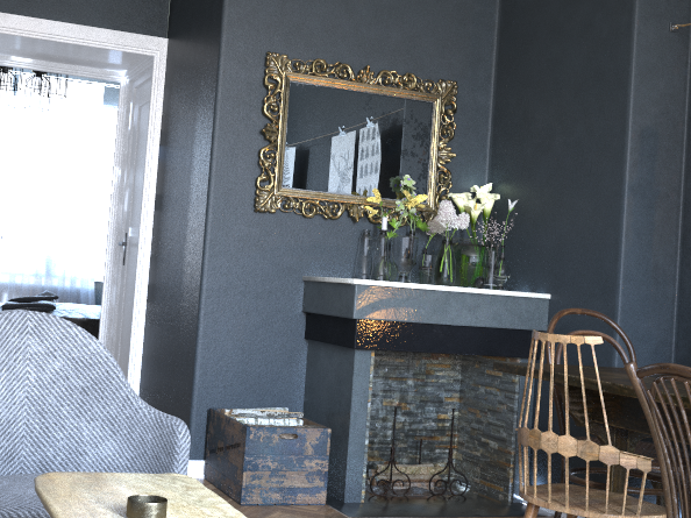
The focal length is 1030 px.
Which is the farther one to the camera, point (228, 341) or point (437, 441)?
point (437, 441)

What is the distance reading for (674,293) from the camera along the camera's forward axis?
4518 mm

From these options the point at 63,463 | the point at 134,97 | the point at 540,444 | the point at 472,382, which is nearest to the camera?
the point at 63,463

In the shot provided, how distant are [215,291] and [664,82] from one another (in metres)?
2.21

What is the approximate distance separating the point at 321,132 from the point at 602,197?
136 centimetres

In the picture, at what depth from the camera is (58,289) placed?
1002 cm

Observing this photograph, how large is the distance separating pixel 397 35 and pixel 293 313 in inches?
59.1

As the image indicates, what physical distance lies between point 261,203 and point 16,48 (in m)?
2.27

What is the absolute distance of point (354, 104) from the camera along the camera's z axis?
200 inches

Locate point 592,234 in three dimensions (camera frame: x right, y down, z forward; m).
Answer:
(1.08, -0.11, 4.59)

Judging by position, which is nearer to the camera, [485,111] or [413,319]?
[413,319]

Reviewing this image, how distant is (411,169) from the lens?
17.1ft

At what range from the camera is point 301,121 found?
16.3ft

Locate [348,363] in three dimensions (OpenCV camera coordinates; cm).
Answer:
(1, 46, 457)

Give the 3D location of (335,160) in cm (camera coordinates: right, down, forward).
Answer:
(-5, -49, 505)

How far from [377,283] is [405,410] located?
965 millimetres

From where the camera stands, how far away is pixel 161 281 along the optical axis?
18.1ft

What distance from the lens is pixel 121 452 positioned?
263cm

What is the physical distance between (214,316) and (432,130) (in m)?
1.46

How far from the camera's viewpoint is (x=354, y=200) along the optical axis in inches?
200

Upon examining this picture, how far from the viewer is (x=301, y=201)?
196 inches

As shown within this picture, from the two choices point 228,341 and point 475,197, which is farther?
point 475,197

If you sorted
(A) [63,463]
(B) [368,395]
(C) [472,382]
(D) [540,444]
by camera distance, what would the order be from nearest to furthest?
(A) [63,463] < (D) [540,444] < (B) [368,395] < (C) [472,382]
